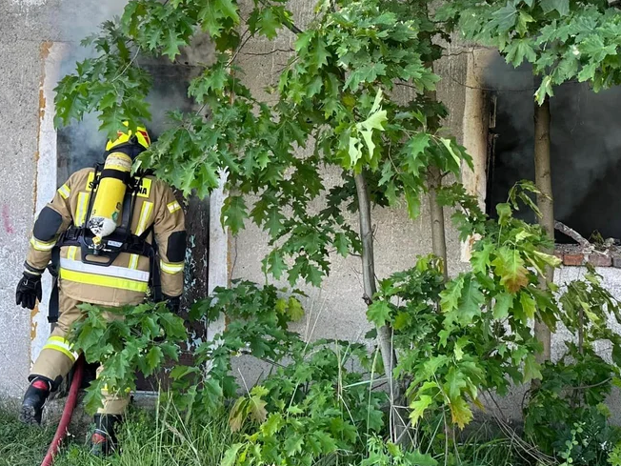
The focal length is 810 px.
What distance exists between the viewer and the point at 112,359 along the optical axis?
3706mm

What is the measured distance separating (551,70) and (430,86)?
1.80 feet

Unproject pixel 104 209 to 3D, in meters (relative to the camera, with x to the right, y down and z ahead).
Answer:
(-1.17, -0.14, 4.54)

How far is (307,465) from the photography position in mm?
3219

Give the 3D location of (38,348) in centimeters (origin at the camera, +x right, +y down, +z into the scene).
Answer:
(-178, 76, 521)

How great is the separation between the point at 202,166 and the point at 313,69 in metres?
0.63

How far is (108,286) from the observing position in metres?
4.67

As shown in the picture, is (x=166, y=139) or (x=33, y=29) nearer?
(x=166, y=139)

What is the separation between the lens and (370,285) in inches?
160

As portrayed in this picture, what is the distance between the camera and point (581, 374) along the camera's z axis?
4319 mm

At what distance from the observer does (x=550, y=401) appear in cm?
419

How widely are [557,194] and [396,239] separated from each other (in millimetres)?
1219

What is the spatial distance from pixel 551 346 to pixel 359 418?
2.03 meters

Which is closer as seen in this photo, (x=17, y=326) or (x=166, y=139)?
(x=166, y=139)

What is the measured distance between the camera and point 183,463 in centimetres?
414

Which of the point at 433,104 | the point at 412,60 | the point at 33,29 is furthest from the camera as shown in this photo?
the point at 33,29

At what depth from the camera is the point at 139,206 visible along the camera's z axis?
4686 millimetres

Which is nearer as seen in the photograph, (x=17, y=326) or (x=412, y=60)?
(x=412, y=60)

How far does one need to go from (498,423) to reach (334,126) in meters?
2.05

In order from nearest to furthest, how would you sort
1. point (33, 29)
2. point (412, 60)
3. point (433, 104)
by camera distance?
point (412, 60), point (433, 104), point (33, 29)

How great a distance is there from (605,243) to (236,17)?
115 inches

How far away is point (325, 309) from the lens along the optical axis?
5.23m

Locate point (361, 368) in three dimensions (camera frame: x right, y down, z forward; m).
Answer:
(0.26, 0.70, 4.26)
